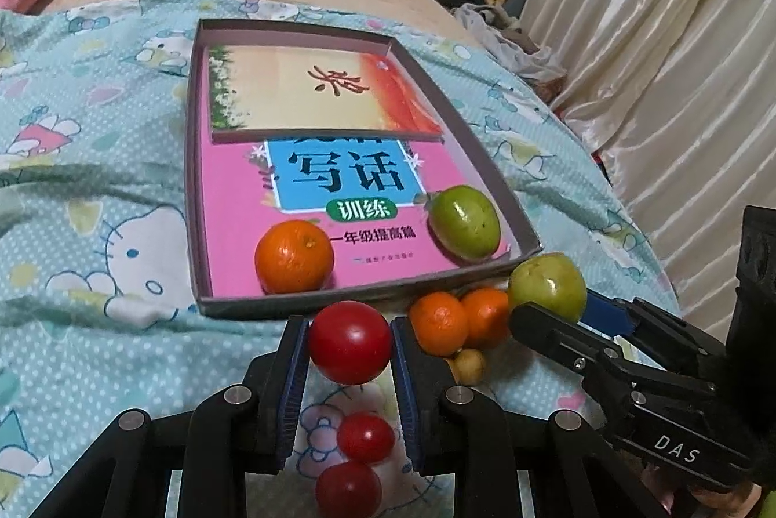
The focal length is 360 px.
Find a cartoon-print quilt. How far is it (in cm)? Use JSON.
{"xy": [68, 352], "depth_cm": 12.9}
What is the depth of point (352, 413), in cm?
16.6
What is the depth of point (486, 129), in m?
0.353
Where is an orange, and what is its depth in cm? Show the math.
Position in the image: (294, 258)
Edge pixels: (254, 259), (333, 253)
Apparent size = sqrt((333 - 254)**2 + (259 - 253)**2) = 79 px
Actual size ~ 3.9 cm
Depth = focal length * actual size / apparent size = 360 * 3.9 / 79 = 17.8 cm
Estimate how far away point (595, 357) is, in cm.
11.1
